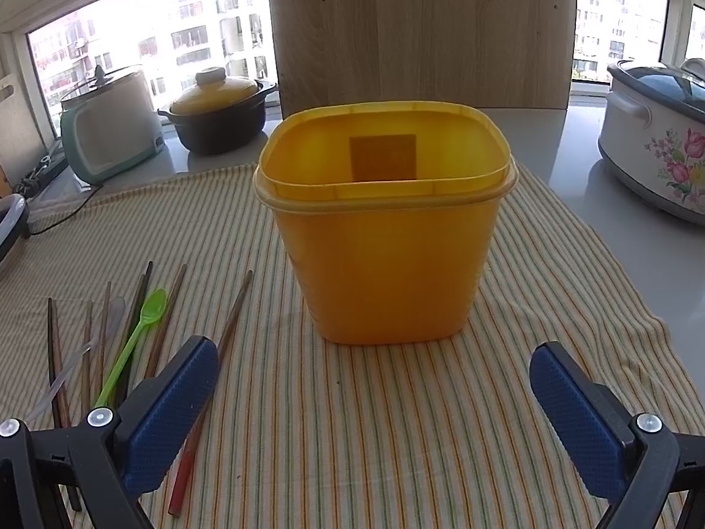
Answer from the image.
the upright yellow container aperture needed	4.6 inches
the upright yellow container estimated length	6.8 inches
farther item, the upright yellow container vs the floral rice cooker	the floral rice cooker
the upright yellow container at (x=383, y=226) distance from the floral rice cooker at (x=686, y=149)	14.8 inches
